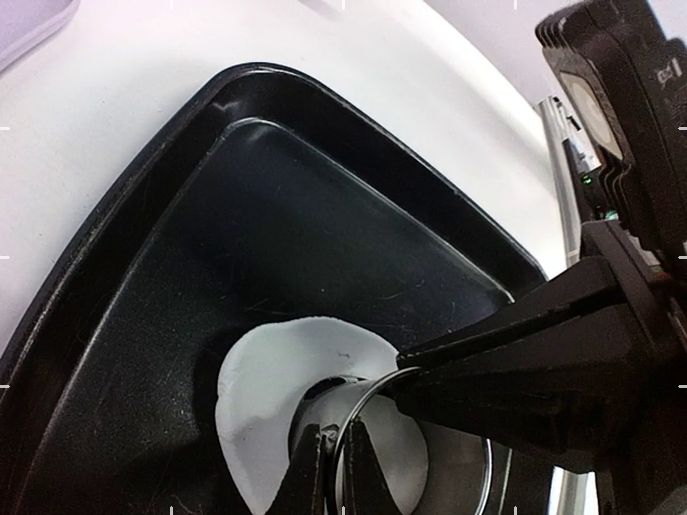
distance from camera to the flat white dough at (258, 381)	0.124 m
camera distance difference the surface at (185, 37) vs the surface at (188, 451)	0.065 m
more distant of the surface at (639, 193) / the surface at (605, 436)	the surface at (605, 436)
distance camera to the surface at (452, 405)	0.122 m
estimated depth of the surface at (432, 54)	0.340 m
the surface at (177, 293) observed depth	0.129 m
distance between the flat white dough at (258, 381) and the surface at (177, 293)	0.045 m
